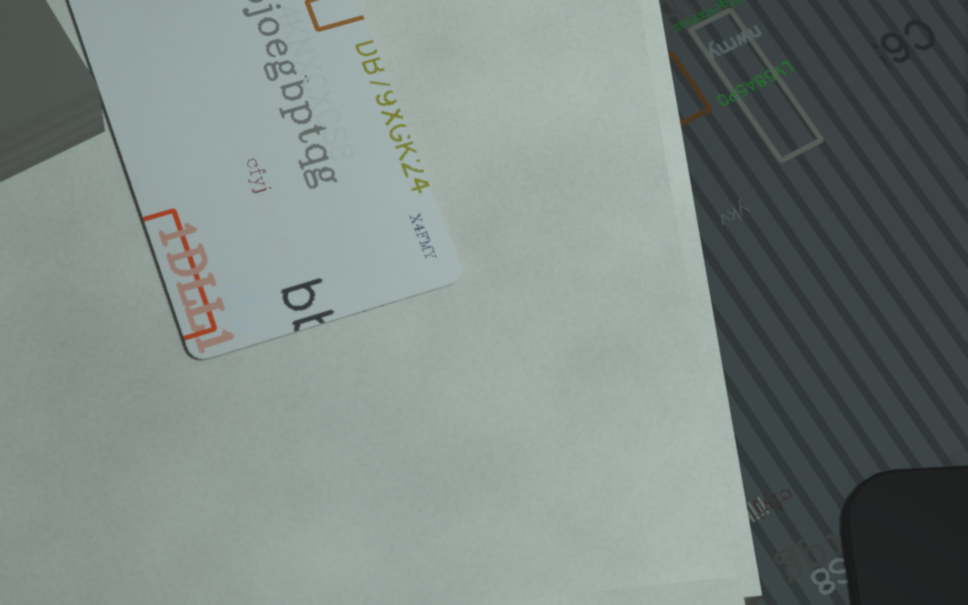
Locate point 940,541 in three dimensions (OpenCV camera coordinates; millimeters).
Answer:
(194, 101, 999)

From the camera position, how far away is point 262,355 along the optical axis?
17.22 inches

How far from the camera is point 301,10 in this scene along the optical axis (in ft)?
1.527

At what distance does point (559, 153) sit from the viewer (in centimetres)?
45.9

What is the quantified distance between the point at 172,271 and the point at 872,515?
2.002 ft

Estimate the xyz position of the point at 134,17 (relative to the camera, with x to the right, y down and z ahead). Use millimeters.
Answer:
(-69, -56, 462)

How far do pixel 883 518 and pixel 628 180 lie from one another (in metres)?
0.574

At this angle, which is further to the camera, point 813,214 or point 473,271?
point 813,214

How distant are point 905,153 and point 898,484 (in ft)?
0.541

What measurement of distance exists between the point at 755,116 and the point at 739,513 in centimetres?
66.7

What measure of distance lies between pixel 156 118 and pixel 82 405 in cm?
6.0

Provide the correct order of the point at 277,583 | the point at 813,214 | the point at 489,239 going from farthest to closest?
1. the point at 813,214
2. the point at 489,239
3. the point at 277,583

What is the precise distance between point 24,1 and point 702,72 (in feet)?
2.220

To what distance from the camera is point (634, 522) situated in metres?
0.431

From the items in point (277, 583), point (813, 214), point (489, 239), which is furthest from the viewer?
point (813, 214)

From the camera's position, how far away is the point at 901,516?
1.002m

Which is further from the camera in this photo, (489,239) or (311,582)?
(489,239)

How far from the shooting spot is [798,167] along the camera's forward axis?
107.4 cm

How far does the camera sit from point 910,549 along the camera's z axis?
99.7 cm

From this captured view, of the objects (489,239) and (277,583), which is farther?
(489,239)

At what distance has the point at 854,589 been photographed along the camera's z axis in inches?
38.96

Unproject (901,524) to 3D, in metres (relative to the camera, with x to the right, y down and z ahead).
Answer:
(0.177, 0.094, 1.001)

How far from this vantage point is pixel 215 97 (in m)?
0.456
